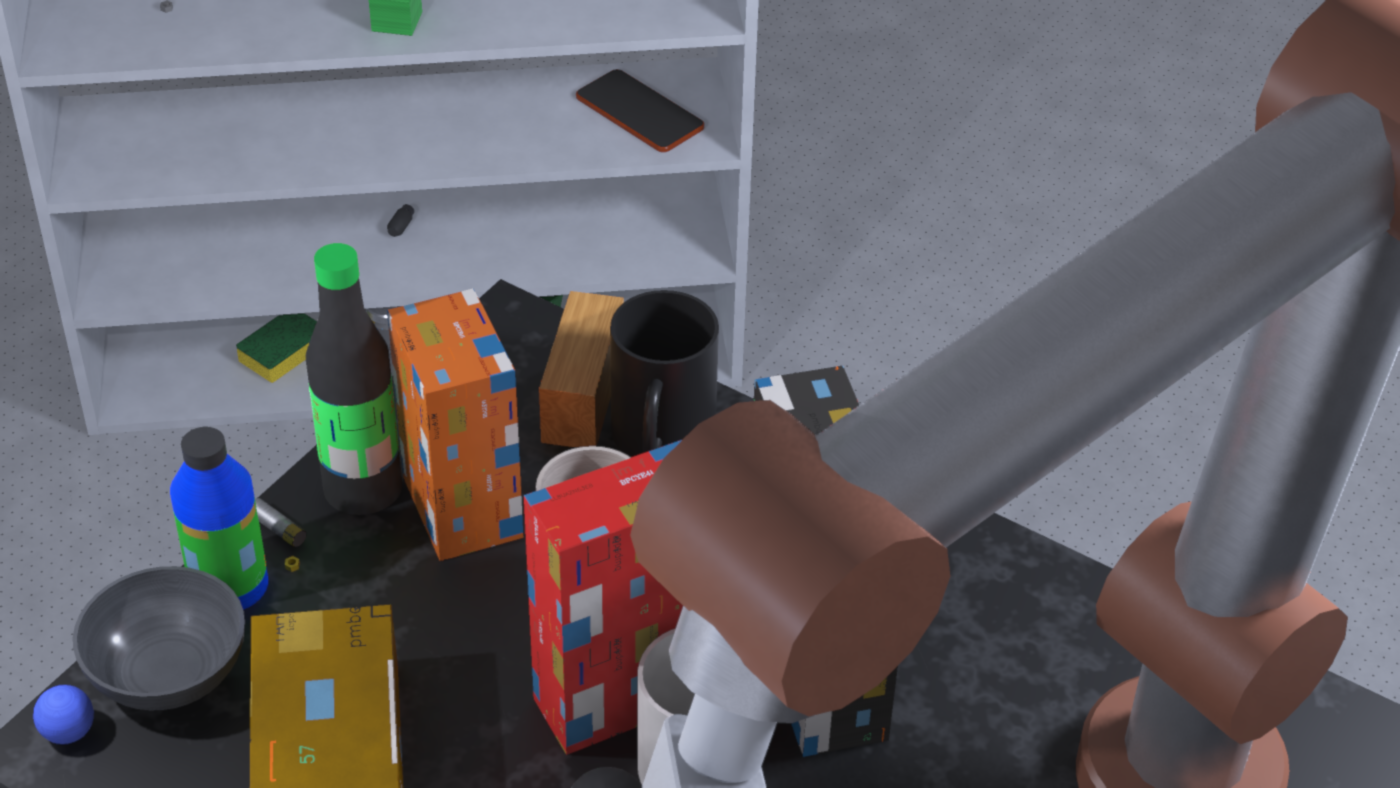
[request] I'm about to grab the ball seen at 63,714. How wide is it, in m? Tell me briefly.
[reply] Somewhere near 0.04 m.
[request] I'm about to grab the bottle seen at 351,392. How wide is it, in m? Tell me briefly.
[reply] Somewhere near 0.06 m.
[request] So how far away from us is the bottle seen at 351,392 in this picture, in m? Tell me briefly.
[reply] Maybe 1.68 m.
